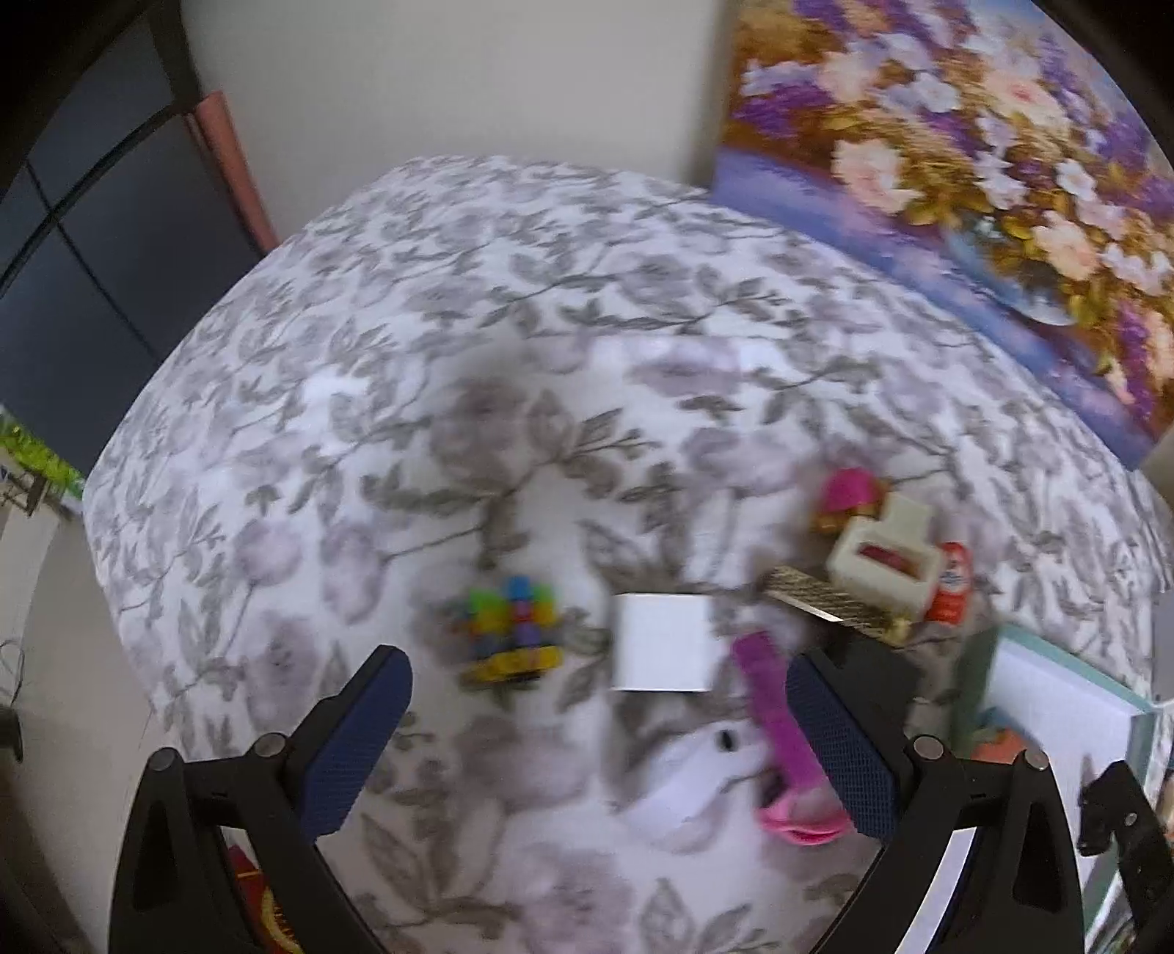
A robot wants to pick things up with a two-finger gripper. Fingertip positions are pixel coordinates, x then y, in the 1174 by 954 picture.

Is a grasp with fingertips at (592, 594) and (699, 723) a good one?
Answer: Yes

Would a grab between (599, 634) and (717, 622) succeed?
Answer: Yes

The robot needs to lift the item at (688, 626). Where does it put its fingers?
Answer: [[593, 648], [724, 647]]

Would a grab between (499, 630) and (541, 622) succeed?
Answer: No

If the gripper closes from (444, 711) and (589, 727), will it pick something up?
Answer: No

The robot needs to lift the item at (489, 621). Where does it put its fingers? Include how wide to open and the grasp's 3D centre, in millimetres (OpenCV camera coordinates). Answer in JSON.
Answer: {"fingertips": [[462, 638], [583, 628]], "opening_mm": 58, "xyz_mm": [-34, 55, 202]}

